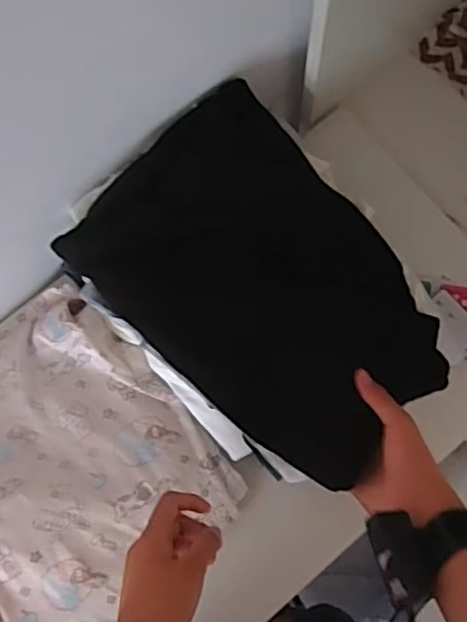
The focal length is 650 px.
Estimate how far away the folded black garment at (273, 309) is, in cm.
65.4
